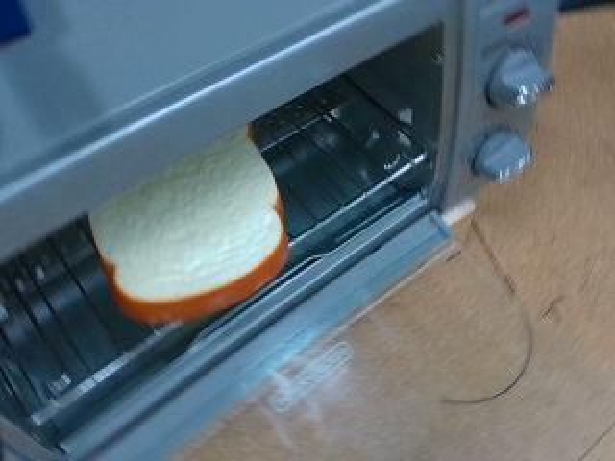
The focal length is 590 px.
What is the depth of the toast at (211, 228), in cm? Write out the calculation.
True span ≈ 9.9 cm
Edge pixels: (109, 280), (279, 195)
Apparent span = √((279 - 109)² + (280 - 195)²) = 190 px
Depth = focal length × true span / apparent span = 590 × 9.9 / 190 = 30.7 cm
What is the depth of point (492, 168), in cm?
38.7
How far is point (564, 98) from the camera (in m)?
0.585
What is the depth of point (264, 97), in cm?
26.0
